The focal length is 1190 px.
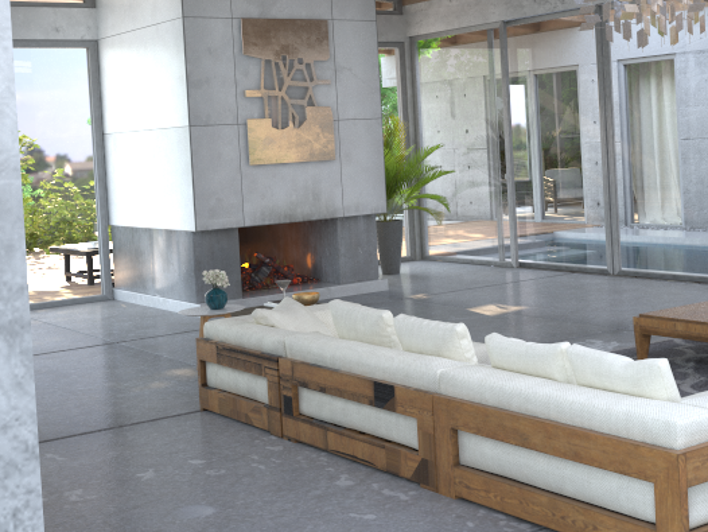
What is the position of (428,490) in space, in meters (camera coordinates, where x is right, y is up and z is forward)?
(0.32, -0.95, 5.15)

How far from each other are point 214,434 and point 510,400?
2277 mm

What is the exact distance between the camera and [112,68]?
12181mm

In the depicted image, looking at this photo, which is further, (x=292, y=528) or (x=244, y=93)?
(x=244, y=93)

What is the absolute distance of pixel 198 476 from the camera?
568cm

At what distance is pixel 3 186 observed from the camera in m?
1.81

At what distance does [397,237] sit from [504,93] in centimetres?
198

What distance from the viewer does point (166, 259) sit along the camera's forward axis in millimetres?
11546

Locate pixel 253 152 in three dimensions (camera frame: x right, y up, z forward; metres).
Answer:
(-0.92, 1.04, 11.07)

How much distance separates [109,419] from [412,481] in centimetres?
237

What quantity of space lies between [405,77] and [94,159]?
3975 millimetres

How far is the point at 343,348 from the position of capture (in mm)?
5764

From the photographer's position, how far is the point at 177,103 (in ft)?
35.9

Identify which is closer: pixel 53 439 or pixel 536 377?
pixel 536 377

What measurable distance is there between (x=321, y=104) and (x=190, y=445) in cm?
575

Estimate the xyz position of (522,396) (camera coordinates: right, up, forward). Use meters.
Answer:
(0.65, -0.50, 4.59)

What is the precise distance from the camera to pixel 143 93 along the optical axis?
11.6 meters

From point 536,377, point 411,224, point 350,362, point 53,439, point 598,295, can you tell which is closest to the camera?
point 536,377

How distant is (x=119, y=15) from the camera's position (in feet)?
39.1

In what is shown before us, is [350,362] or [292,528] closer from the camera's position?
[292,528]

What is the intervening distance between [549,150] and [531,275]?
1.37 meters

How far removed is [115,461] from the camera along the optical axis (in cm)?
607

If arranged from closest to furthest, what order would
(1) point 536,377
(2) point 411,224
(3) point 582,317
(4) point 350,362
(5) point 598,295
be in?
(1) point 536,377 → (4) point 350,362 → (3) point 582,317 → (5) point 598,295 → (2) point 411,224
